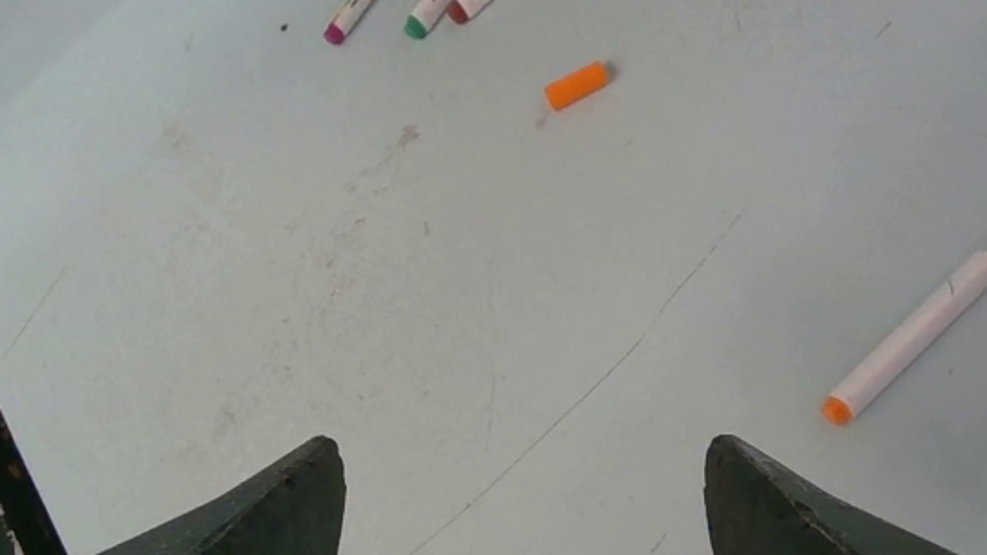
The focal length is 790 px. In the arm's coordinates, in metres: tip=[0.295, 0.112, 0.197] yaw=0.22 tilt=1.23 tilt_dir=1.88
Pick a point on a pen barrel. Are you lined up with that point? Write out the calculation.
Pen barrel: pixel (902, 347)
Spot straight below the gripper: (637, 547)
Error right in the image ~ 0.111 m
Error up in the image ~ 0.074 m
Image right, in the arm's axes = (cos(yaw), sin(yaw)) = (cos(0.22), sin(0.22)) = (0.976, 0.218)
Image up, in the arm's axes = (-sin(yaw), cos(yaw)) = (-0.218, 0.976)
Move = error right * image right + error up * image up = 0.111 * (0.976, 0.218) + 0.074 * (-0.218, 0.976) = (0.092, 0.096) m
Goal = tip + move = (0.295, 0.112) + (0.092, 0.096) = (0.387, 0.208) m
Length of the move = sqrt(0.092**2 + 0.096**2) = 0.133 m
Lined up (within 0.02 m)? 0.133 >= 0.02, so no
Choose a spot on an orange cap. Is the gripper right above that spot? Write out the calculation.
Orange cap: pixel (584, 83)
Spot straight below the gripper: (637, 547)
Error right in the image ~ -0.013 m
Error up in the image ~ 0.222 m
Image right, in the arm's axes = (cos(yaw), sin(yaw)) = (cos(0.22), sin(0.22)) = (0.976, 0.218)
Image up, in the arm's axes = (-sin(yaw), cos(yaw)) = (-0.218, 0.976)
Move = error right * image right + error up * image up = -0.013 * (0.976, 0.218) + 0.222 * (-0.218, 0.976) = (-0.061, 0.214) m
Goal = tip + move = (0.295, 0.112) + (-0.061, 0.214) = (0.234, 0.326) m
Length of the move = sqrt((-0.061)**2 + 0.214**2) = 0.223 m
Lined up (within 0.02 m)? 0.223 >= 0.02, so no
